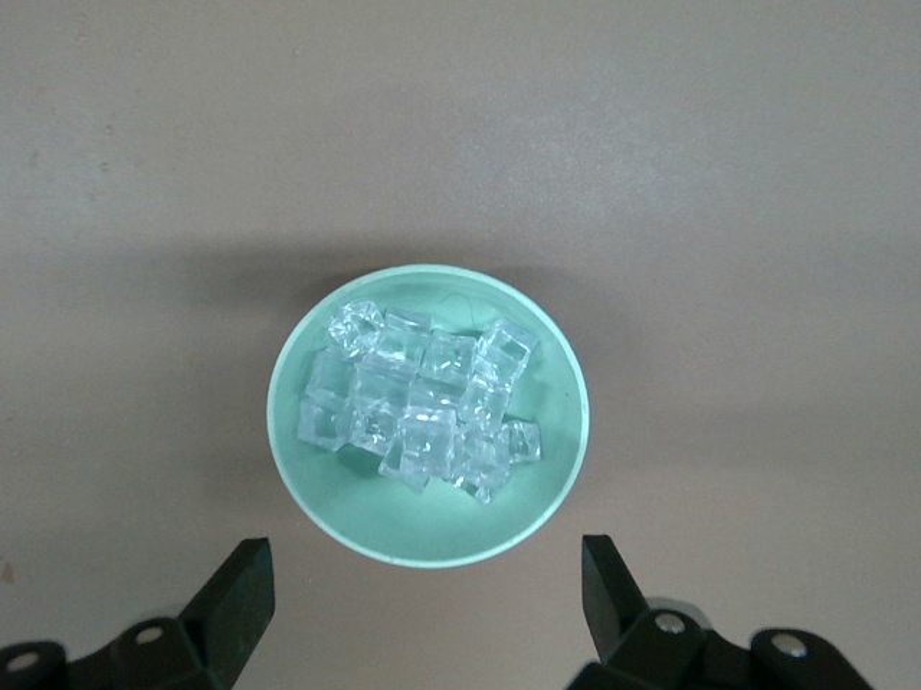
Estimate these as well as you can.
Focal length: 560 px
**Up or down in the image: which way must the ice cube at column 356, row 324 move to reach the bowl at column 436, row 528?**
down

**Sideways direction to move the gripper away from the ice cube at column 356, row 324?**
right

